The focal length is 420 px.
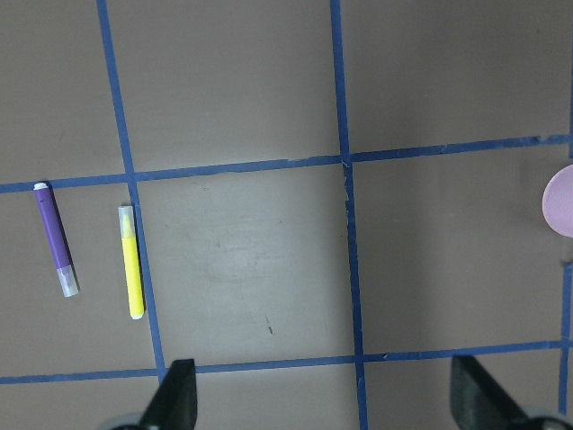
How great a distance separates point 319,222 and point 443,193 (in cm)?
13.8

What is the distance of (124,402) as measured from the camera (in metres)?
0.52

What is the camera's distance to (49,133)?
1.510 ft

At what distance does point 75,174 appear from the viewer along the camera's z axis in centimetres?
46.8

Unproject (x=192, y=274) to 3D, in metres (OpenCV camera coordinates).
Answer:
(-0.109, 0.069, 0.485)

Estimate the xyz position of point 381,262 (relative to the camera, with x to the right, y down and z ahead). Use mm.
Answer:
(108, 54, 474)

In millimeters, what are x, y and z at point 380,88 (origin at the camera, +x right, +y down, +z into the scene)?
(99, -133, 439)

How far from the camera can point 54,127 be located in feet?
1.50

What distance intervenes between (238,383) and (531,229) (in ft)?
1.26

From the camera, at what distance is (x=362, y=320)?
48.8cm

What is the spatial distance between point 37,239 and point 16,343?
0.450ft

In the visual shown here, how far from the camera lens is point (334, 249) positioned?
47.3 cm

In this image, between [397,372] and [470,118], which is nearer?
[470,118]

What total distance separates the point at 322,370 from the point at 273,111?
30.8cm

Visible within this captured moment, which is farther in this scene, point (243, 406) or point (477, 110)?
point (243, 406)

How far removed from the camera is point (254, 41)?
435mm

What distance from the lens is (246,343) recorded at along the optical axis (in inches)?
19.62

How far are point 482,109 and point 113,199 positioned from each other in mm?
413

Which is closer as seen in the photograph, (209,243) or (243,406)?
(209,243)

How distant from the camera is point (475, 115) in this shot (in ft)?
1.44

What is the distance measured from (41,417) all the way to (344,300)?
1.354 ft
